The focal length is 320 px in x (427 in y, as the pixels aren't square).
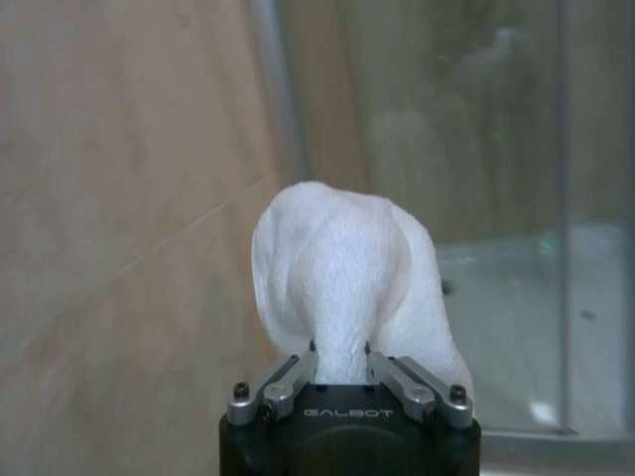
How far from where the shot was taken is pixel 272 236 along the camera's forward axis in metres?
0.238

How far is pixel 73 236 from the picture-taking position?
8.58 inches

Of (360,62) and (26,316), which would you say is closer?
(26,316)

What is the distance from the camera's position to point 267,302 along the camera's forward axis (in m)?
0.234

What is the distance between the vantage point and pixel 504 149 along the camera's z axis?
44.1cm

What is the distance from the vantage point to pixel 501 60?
0.416 m

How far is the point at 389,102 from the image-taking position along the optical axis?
47.0cm

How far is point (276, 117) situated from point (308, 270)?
323 mm

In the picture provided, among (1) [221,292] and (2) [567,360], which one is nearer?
(1) [221,292]

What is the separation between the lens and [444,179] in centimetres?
47.7

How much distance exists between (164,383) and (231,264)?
0.390ft

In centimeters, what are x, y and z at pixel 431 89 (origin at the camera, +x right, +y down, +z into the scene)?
(15.6, -15.9, 45.0)

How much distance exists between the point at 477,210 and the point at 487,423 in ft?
0.939

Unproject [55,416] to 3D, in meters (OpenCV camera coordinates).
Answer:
(-0.165, 0.082, 0.201)

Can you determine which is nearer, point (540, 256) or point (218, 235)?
point (218, 235)

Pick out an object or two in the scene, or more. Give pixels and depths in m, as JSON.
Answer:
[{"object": "towel", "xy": [342, 287], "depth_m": 0.186}]

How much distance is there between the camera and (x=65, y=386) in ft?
0.681

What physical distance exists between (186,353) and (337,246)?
0.599 feet
